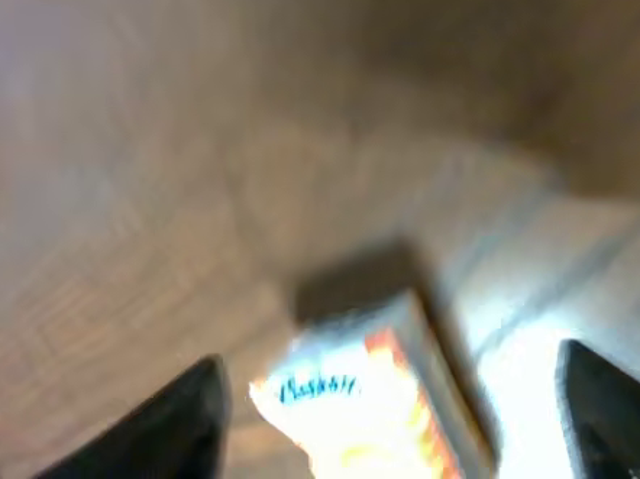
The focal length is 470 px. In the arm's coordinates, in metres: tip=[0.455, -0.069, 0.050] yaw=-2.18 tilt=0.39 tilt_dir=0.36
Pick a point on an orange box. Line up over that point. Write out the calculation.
Orange box: at (355, 407)
Where the gripper would land: (440, 289)
Offset right in the image ≈ -0.015 m
Offset up in the image ≈ -0.024 m
Image right, in the arm's axes = (cos(yaw), sin(yaw)) = (cos(-2.18), sin(-2.18)) = (-0.572, -0.820)
Image up, in the arm's axes = (-sin(yaw), cos(yaw)) = (0.820, -0.572)
Move = offset right × image right + offset up × image up = -0.015 × (-0.572, -0.820) + (-0.024) × (0.820, -0.572) = (-0.011, 0.026) m
Target = tip + move = (0.455, -0.069) + (-0.011, 0.026) = (0.444, -0.043) m
Distance to move = √((-0.011)² + 0.026²) = 0.028 m
Already lined up (within 0.02 m)? 0.028 ≥ 0.02, so no
